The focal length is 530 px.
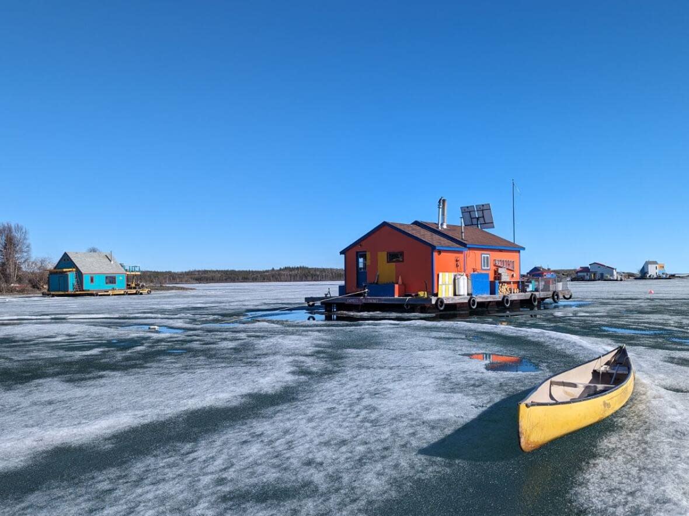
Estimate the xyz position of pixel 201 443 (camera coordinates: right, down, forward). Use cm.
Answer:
(-182, 235, 670)

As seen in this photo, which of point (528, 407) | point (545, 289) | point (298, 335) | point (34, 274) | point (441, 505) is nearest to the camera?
point (441, 505)

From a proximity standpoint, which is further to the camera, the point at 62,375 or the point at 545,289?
the point at 545,289

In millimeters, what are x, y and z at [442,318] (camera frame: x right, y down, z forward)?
(4601, 2812, 24719)

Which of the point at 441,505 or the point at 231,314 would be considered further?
the point at 231,314

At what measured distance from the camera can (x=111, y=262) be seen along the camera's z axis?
63875 mm

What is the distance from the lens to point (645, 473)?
5652 millimetres

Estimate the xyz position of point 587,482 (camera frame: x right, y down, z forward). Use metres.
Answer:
(2.50, 2.31, 5.43)

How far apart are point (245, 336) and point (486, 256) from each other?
62.1 ft

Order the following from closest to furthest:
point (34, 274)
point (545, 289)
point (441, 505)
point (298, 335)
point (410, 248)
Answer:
point (441, 505)
point (298, 335)
point (410, 248)
point (545, 289)
point (34, 274)

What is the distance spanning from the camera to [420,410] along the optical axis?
26.3 ft

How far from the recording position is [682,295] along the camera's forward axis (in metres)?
43.5

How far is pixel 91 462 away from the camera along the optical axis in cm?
613

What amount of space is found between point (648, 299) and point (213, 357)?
35.2 metres

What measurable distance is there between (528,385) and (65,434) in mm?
7465

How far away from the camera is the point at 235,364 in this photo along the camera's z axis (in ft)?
40.5

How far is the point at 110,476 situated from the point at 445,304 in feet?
81.2

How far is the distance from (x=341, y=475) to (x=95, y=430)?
3.76 meters

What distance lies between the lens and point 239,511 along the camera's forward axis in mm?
4836

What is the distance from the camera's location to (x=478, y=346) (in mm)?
14859

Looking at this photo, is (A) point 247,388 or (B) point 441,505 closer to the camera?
(B) point 441,505

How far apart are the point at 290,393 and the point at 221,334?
33.3ft

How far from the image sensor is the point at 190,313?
29391 mm
